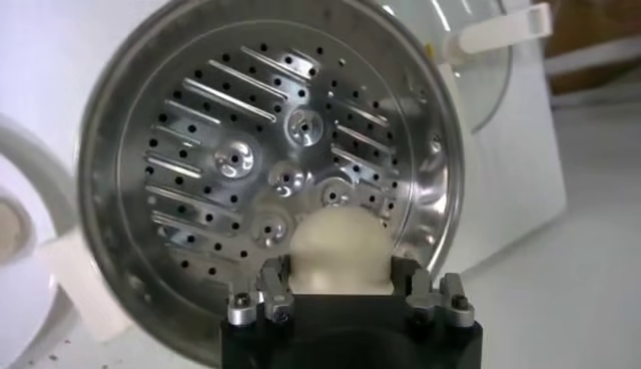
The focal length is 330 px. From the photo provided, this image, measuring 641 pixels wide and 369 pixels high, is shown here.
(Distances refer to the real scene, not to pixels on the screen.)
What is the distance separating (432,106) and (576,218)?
57.3 centimetres

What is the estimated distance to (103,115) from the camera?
0.21 metres

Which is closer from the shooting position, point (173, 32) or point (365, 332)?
point (365, 332)

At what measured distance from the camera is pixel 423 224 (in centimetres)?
32.6

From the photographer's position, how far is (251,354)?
127mm

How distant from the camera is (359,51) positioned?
0.32m

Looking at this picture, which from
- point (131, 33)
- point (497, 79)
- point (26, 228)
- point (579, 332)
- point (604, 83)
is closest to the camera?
point (131, 33)

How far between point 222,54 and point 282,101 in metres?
0.07

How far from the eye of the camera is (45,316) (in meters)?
0.36

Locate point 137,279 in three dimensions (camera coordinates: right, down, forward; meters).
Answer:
(-0.139, 0.070, 0.243)

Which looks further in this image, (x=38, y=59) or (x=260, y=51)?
(x=38, y=59)

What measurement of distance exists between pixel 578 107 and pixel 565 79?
14.9 centimetres

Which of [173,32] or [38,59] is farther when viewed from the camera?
[38,59]

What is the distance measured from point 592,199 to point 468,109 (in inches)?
15.98

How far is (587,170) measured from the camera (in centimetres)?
83.8

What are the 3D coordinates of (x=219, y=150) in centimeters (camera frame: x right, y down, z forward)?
(-9.3, -3.1, 29.1)

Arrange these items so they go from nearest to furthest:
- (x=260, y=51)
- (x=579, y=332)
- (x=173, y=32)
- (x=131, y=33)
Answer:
(x=131, y=33)
(x=173, y=32)
(x=260, y=51)
(x=579, y=332)

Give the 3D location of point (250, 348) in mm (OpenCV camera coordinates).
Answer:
(-29, 64, 129)

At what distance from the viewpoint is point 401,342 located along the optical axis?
133 millimetres

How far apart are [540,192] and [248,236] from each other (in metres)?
0.60

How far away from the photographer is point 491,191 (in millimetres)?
595

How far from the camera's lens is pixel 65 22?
0.36 metres

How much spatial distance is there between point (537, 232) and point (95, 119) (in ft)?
2.40
